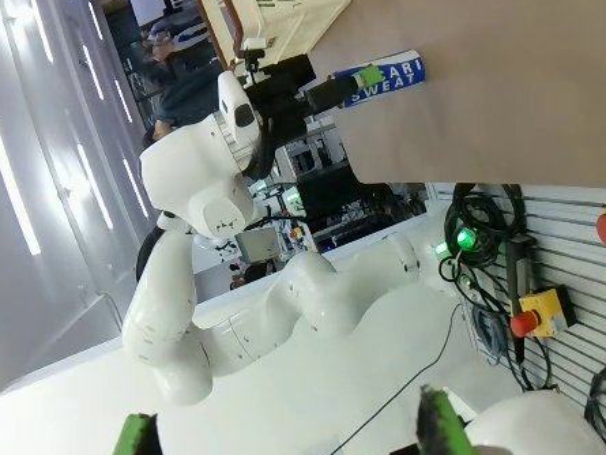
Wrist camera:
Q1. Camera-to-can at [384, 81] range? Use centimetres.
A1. 64.1 centimetres

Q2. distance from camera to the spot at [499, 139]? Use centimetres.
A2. 55.9 centimetres

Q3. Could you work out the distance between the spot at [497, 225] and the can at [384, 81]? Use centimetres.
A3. 40.1 centimetres

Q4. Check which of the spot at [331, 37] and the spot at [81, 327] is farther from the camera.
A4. the spot at [81, 327]

